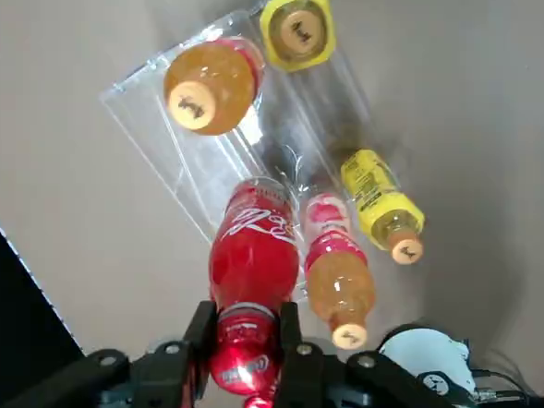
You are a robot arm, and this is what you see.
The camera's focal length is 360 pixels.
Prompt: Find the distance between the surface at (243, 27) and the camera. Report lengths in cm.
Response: Approximately 45.6 centimetres.

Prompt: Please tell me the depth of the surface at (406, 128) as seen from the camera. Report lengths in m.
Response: Roughly 0.512 metres.

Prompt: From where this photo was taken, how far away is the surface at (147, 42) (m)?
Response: About 0.473 metres from the camera.

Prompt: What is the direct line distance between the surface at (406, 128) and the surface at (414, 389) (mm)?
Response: It comes to 476 millimetres.

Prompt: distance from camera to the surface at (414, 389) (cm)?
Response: Around 9.0 centimetres.

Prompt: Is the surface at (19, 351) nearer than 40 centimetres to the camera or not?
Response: no

